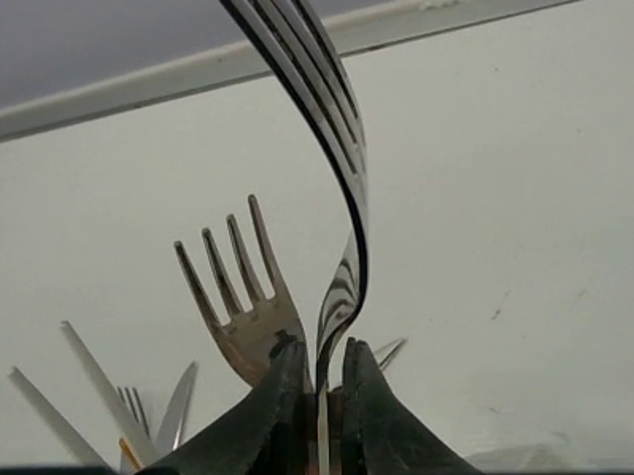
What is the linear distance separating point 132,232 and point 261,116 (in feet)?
0.426

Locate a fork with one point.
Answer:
(351, 178)

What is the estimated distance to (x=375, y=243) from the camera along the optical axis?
38.0 centimetres

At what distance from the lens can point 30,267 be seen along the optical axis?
1.702 feet

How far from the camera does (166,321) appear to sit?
432mm

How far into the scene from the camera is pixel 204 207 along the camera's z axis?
0.454 meters

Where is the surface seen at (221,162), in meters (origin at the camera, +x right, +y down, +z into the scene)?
(-0.068, -0.053, 0.463)

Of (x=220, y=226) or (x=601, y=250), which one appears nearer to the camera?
(x=601, y=250)

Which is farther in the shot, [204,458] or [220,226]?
[220,226]

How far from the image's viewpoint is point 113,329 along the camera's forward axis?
45.1 centimetres

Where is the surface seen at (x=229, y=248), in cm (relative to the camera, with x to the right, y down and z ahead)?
(-5.9, 0.8, 43.0)

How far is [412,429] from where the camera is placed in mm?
90

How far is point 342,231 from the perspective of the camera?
39.3 cm

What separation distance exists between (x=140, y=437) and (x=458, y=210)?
0.813 feet

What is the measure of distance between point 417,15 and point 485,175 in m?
0.146

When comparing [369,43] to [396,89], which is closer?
[396,89]

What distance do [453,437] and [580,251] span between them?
0.385ft

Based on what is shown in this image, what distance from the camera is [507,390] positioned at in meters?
0.312
